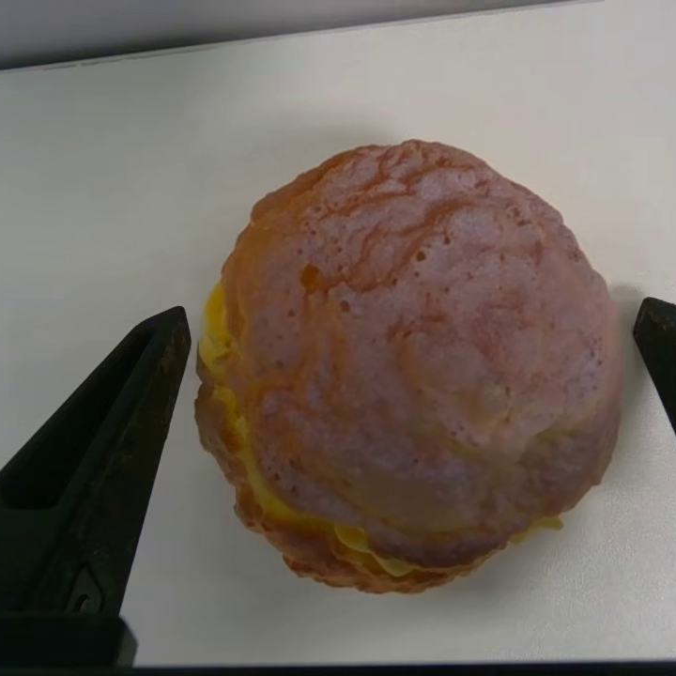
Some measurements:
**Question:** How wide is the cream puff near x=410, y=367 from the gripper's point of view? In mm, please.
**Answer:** 69 millimetres

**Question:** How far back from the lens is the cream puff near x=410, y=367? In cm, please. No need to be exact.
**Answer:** 8 centimetres

